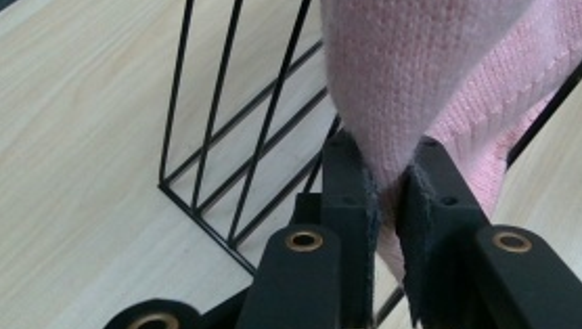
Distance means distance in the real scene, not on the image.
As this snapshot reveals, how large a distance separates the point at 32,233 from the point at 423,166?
11.25 inches

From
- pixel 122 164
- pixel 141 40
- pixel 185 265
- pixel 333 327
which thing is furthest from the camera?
pixel 141 40

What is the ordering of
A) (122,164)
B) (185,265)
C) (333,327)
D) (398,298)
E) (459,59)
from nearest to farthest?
(333,327) → (459,59) → (398,298) → (185,265) → (122,164)

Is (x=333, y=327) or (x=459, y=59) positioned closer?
(x=333, y=327)

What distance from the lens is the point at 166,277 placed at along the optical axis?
28.6 centimetres

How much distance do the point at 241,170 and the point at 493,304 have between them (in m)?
0.256

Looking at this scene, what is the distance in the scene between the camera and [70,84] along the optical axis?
1.149ft

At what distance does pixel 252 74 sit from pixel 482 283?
298mm

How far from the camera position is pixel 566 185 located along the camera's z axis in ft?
0.962

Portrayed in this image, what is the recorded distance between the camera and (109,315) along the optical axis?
0.915 feet

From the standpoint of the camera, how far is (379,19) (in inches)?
3.01

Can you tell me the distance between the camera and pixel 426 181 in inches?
3.42

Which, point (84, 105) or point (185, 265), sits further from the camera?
point (84, 105)

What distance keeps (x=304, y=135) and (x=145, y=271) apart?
13.3cm

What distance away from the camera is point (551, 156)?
0.303m

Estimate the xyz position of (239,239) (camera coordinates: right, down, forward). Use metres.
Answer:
(-0.031, 0.047, 0.291)

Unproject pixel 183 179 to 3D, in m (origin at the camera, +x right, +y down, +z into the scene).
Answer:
(-0.071, 0.009, 0.313)

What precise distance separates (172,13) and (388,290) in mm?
271

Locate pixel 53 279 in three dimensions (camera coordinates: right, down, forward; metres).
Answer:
(-0.141, 0.068, 0.291)

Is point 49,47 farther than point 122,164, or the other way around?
point 49,47

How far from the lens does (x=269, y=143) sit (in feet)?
1.038

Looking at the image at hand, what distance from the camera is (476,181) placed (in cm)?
16.4

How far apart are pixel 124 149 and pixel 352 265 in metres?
0.275
